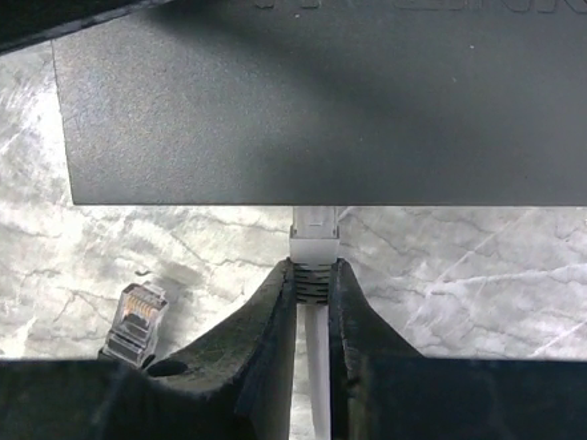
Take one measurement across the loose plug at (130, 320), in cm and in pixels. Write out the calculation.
Actual size ≈ 1.2 cm
Edges: (114, 315), (157, 330)
Apparent size = √((157 - 114)² + (330 - 315)²) = 46 px
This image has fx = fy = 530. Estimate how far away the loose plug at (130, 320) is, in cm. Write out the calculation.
Distance = focal length · actual size / apparent size = 530 · 1.2 / 46 = 13.8 cm
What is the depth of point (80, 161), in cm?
12.2
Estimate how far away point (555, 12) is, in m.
0.113
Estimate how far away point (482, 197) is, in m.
0.125
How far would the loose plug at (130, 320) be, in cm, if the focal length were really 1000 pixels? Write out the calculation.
Distance = focal length · actual size / apparent size = 1000 · 1.2 / 46 = 26.1 cm
